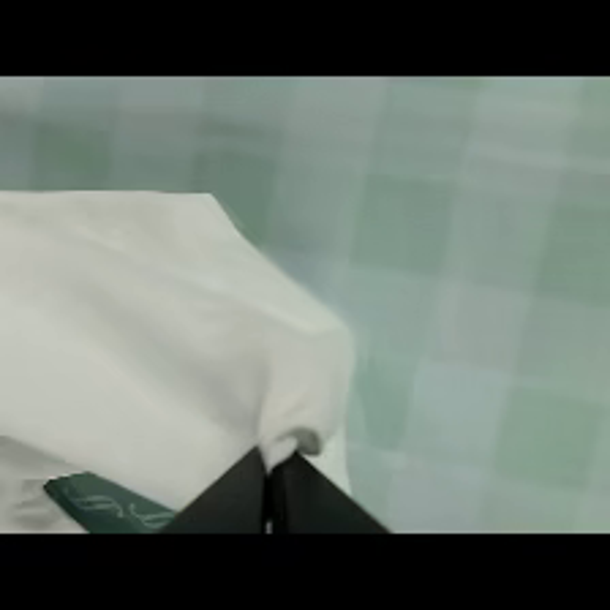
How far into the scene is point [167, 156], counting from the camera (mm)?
298 millimetres
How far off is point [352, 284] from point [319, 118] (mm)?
77 millimetres
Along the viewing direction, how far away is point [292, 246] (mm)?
291 millimetres
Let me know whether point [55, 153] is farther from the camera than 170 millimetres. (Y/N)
Y
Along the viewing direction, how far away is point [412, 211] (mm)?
280 millimetres
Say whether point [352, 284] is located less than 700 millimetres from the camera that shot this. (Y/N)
Y
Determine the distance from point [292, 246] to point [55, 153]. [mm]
127 millimetres
